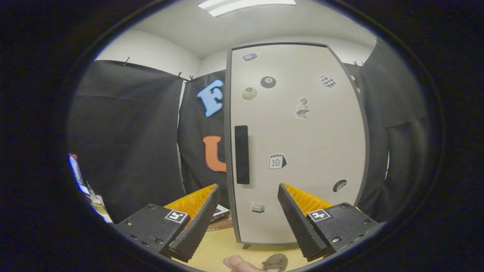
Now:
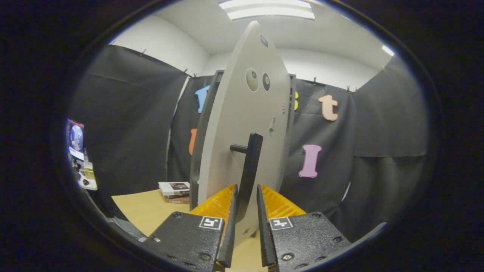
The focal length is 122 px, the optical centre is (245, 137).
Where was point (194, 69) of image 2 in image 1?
[189, 71]
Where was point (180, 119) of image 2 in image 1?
[187, 128]
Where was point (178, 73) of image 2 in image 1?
[171, 78]
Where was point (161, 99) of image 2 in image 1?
[161, 107]
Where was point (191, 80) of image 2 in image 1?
[189, 83]
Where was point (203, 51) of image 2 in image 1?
[192, 55]
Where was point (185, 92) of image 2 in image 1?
[185, 98]
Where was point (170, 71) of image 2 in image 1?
[162, 77]
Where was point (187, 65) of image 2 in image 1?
[180, 69]
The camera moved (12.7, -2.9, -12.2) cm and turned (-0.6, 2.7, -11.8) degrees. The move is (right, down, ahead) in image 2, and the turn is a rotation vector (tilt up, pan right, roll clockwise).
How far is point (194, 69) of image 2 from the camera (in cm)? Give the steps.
In image 1: (189, 71)
Lens distortion: too large to triangulate
Depth ≈ 143.9 cm
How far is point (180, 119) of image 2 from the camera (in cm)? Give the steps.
In image 1: (187, 128)
Lens distortion: too large to triangulate
Depth ≈ 110.1 cm
